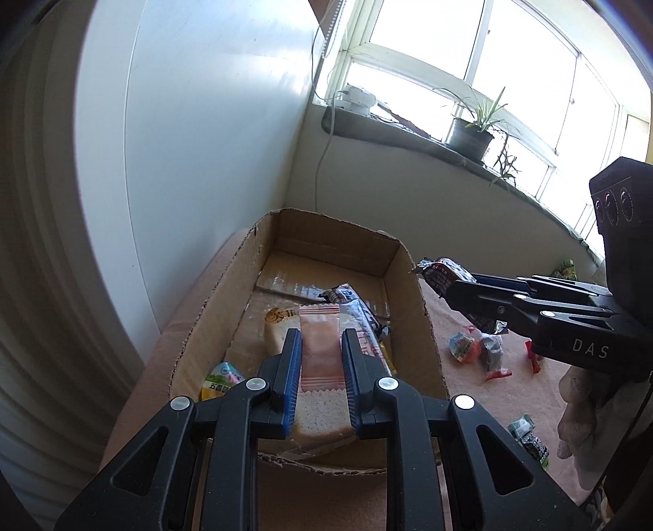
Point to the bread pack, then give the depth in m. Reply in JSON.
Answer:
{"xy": [323, 413], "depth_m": 0.141}

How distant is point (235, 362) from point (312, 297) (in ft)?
0.363

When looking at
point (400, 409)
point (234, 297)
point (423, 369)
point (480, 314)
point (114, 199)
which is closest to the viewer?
point (400, 409)

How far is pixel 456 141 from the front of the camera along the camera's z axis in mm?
630

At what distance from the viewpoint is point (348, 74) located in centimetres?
105.0

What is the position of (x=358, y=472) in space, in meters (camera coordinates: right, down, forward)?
(0.019, 0.100, 0.094)

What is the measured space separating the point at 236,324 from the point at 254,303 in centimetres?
3.7

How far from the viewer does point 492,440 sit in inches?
1.83

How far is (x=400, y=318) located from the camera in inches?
9.76

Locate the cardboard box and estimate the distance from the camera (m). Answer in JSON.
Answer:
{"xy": [412, 302], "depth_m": 0.237}

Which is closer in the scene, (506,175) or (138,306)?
(138,306)

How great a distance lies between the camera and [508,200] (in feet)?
2.108

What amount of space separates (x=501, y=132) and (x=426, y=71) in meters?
0.806

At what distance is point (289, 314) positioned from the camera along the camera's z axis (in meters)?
0.191

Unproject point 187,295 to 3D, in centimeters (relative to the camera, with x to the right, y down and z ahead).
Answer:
(-14.0, 2.5, 23.4)

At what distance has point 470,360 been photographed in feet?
0.800

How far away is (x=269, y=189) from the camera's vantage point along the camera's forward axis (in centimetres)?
50.1

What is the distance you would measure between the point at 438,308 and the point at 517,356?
0.158 metres

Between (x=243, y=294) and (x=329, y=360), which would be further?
(x=243, y=294)
